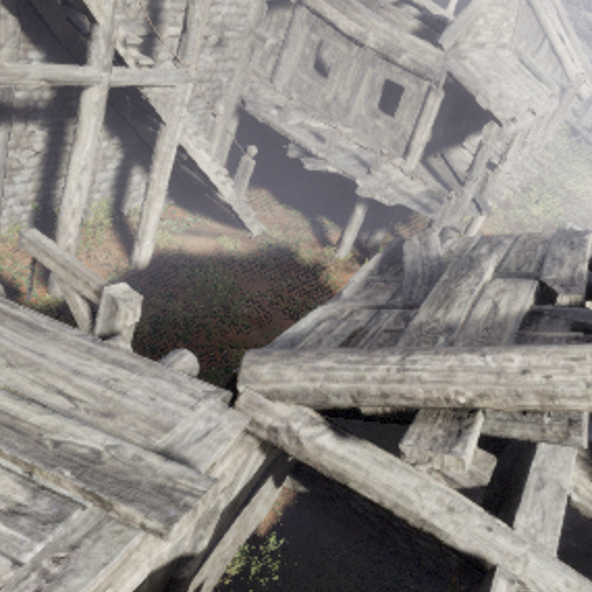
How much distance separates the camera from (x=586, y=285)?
6537 mm

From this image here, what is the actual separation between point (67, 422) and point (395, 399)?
2.18 m

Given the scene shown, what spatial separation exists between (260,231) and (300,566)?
38.1 ft

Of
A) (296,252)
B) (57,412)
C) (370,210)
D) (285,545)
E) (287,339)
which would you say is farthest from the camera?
(370,210)

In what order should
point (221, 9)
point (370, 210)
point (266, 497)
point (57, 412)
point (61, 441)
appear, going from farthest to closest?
point (370, 210) > point (221, 9) > point (266, 497) > point (57, 412) > point (61, 441)

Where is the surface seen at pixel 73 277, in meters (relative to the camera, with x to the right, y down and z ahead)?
(-2.34, -0.12, 7.38)

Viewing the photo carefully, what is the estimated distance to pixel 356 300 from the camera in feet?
22.4

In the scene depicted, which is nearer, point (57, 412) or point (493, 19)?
point (57, 412)

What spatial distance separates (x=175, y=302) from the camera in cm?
1515

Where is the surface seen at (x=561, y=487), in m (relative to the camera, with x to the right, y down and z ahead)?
(2.31, 1.66, 5.43)

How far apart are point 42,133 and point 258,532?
9.28 metres

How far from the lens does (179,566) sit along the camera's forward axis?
5.92m

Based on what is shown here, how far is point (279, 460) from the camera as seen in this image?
8.90m

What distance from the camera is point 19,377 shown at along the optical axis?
4.69m

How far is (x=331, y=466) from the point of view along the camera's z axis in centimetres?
489

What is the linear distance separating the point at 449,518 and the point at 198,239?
14480mm

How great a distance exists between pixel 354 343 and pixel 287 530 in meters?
6.32

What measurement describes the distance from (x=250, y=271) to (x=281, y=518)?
7.80 m

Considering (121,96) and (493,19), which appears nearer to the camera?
(121,96)

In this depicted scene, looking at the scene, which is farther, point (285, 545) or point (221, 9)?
point (221, 9)

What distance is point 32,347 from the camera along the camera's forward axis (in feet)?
16.8

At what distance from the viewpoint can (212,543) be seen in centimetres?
720

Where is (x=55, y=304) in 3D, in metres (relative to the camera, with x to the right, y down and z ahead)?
(-4.81, 0.30, 13.89)
